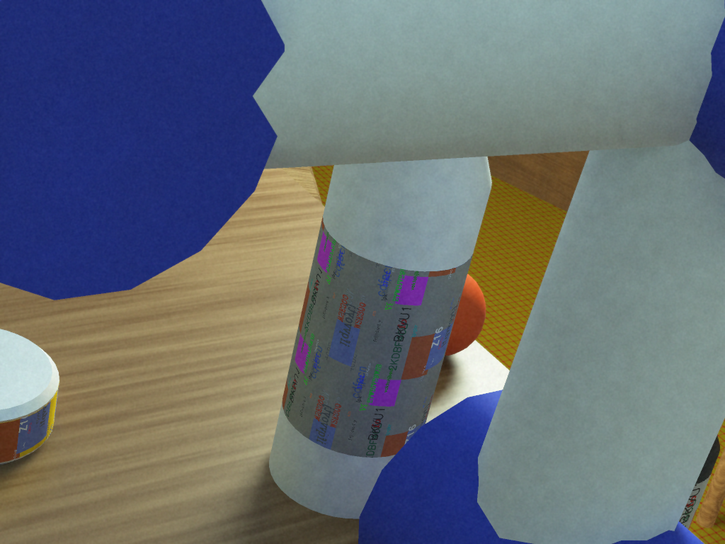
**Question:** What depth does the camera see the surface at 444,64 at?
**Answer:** 42.8 centimetres.

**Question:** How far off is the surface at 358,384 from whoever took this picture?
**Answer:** 72.5 centimetres.

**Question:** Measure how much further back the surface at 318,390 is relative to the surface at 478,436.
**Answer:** 14.3 centimetres.

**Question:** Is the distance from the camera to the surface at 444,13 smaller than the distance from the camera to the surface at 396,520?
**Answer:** Yes.

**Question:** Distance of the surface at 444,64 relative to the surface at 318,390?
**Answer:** 33.3 centimetres.

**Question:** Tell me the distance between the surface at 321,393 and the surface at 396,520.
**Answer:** 15.2 centimetres.

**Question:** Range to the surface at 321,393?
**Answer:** 73.6 centimetres.

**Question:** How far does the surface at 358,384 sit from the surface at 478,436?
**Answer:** 14.1 centimetres.

